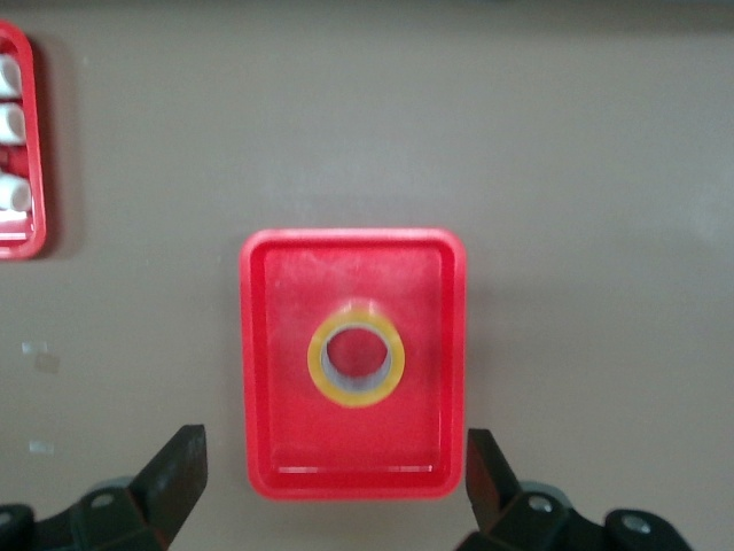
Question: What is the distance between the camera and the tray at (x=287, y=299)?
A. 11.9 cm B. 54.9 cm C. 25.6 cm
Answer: B

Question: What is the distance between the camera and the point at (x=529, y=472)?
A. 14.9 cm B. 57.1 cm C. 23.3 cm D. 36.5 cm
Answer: B

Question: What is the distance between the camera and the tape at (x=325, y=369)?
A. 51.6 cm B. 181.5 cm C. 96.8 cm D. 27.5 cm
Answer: A

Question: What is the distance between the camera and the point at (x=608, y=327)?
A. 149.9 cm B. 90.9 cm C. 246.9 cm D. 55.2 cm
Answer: D

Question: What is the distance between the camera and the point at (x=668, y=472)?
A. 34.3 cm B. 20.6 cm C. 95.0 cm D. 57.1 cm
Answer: D

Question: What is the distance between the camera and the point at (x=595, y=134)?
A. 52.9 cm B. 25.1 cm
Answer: A

